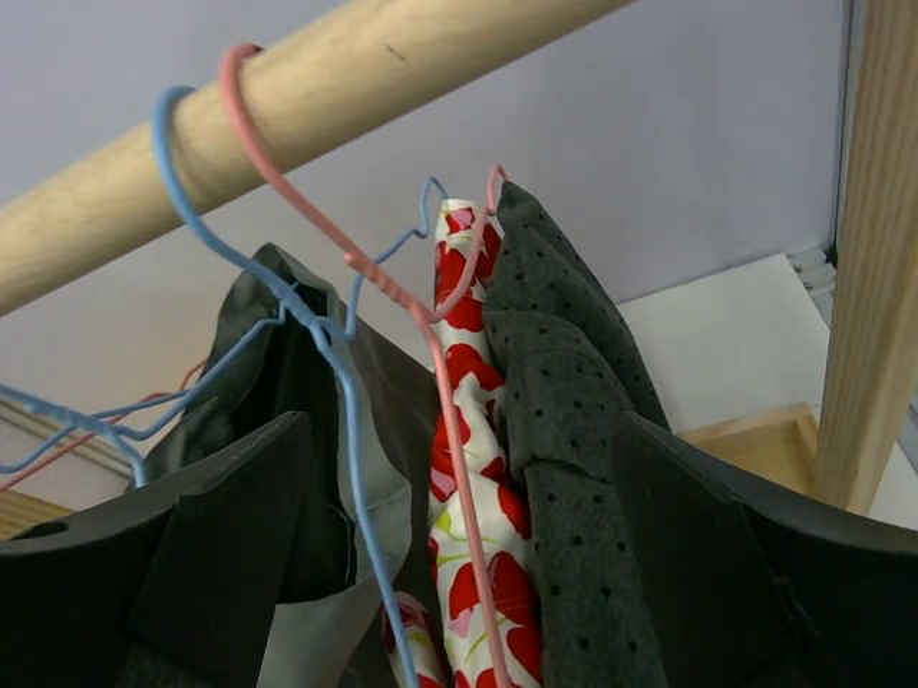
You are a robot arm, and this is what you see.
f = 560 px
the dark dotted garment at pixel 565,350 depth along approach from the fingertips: 0.112 metres.
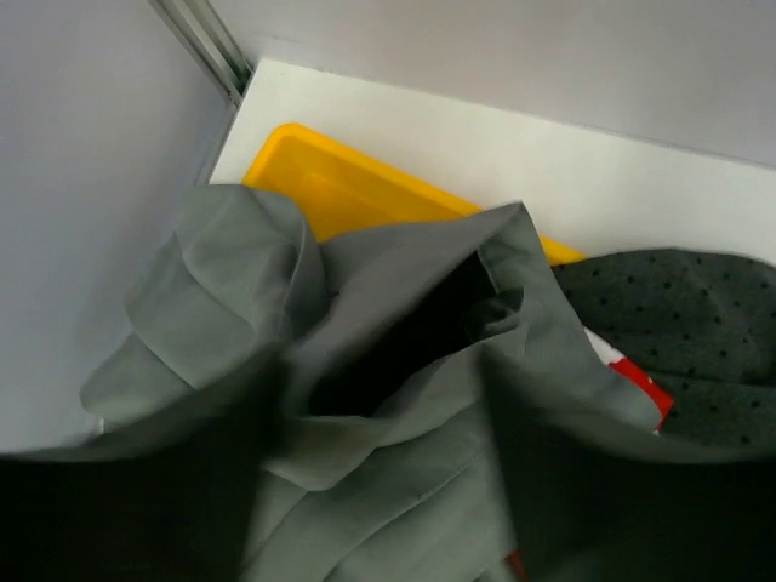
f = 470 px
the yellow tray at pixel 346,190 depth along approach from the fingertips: 0.272 metres.
